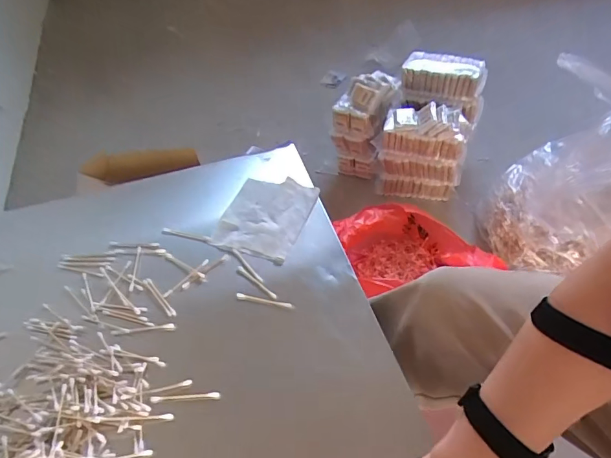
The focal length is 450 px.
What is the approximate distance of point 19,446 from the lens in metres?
0.470

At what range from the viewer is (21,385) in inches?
19.86

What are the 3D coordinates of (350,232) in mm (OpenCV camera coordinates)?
(93, 7, 915)

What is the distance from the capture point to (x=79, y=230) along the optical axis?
2.442 feet

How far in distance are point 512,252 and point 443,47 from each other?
1.111 m

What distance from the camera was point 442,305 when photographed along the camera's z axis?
516mm

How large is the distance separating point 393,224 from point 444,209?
0.826 ft

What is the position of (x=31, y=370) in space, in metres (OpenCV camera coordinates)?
(-0.306, 0.159, 0.517)

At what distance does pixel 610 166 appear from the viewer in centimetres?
77.0

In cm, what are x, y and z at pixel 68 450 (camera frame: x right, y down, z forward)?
(-23.3, 21.8, 45.3)

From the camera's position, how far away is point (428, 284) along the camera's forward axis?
1.762 ft

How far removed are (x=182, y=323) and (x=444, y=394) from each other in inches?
14.39

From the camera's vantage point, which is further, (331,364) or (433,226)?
(433,226)

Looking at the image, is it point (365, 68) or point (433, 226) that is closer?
point (433, 226)

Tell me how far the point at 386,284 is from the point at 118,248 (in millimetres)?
437

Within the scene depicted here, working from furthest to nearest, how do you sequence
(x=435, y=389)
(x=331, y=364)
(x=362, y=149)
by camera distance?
(x=362, y=149), (x=435, y=389), (x=331, y=364)

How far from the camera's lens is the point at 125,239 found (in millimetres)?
760

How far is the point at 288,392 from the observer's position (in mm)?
494

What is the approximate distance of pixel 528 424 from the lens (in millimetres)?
334

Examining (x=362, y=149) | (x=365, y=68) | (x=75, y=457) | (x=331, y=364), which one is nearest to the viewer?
(x=75, y=457)

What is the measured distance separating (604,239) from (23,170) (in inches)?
66.62

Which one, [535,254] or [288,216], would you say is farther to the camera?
[535,254]

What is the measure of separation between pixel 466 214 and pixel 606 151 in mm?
414
